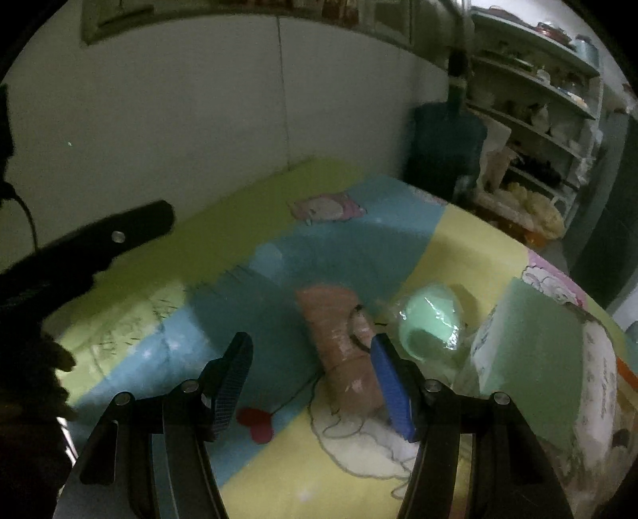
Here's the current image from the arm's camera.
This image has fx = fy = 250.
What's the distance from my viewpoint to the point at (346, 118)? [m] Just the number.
0.429

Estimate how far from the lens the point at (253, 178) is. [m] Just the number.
0.335

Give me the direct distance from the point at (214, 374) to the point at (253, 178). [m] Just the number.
0.314

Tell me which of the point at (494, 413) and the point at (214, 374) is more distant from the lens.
point at (214, 374)

